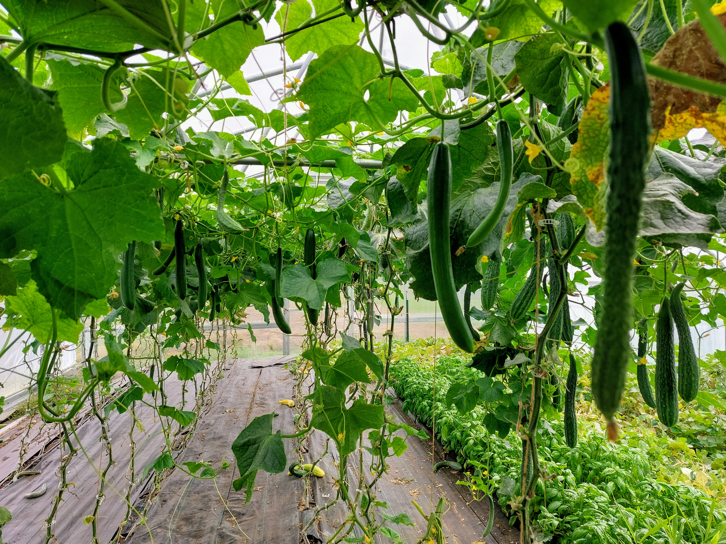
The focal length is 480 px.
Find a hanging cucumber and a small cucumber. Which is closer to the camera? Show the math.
Hanging cucumber: at (620, 216), depth ≈ 34.9 cm
Small cucumber: at (444, 246), depth ≈ 74.1 cm
Comparison: 34.9 < 74.1
Closer: hanging cucumber
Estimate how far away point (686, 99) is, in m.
0.69
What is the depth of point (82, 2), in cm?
75.3
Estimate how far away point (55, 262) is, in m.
0.86
